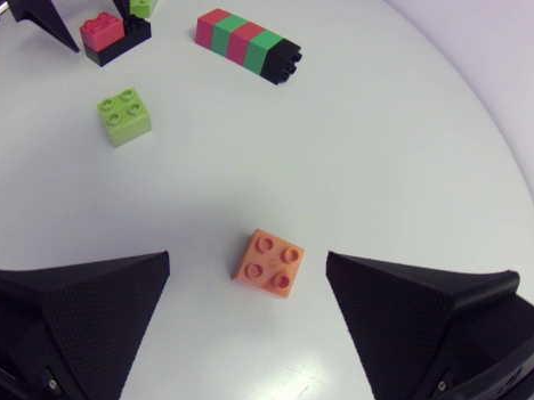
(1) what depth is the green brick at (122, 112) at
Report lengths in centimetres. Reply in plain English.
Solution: The green brick at (122, 112) is at a depth of 15.6 cm.
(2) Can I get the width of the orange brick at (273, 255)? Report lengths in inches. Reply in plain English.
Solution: In reality, the orange brick at (273, 255) is 1.2 in wide.
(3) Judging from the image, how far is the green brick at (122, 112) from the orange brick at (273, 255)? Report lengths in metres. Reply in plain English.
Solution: The orange brick at (273, 255) lies at a distance from the green brick at (122, 112) of about 0.135 m.
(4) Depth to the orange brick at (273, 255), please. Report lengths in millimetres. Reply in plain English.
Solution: The distance from the camera to the orange brick at (273, 255) is 142 mm.
